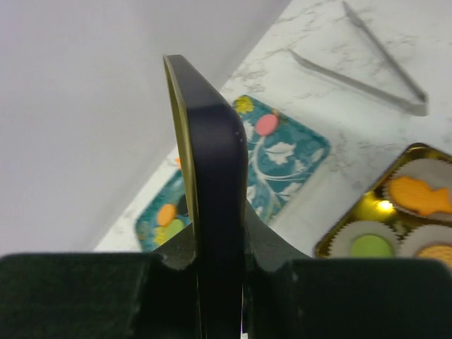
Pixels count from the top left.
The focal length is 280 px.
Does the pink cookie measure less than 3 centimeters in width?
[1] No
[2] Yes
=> 1
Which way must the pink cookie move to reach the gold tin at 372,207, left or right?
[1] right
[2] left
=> 1
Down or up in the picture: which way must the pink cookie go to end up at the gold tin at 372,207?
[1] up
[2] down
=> 2
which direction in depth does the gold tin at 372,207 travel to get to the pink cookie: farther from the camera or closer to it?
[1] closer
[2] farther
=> 2
